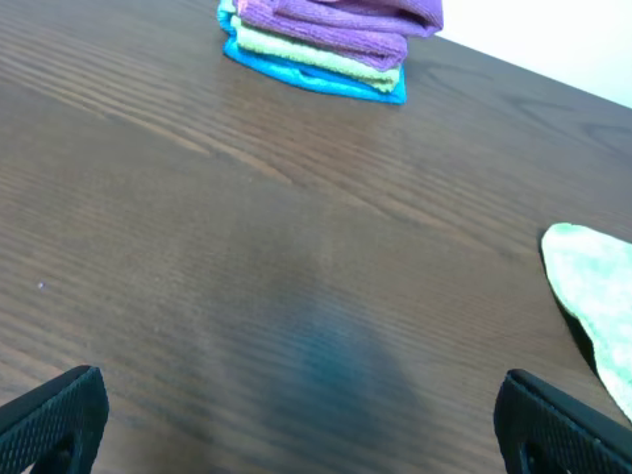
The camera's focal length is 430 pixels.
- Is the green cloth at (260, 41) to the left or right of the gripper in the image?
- left
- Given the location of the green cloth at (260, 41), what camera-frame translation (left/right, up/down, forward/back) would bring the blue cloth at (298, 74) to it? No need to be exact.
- 3 cm left / 2 cm up / 2 cm back
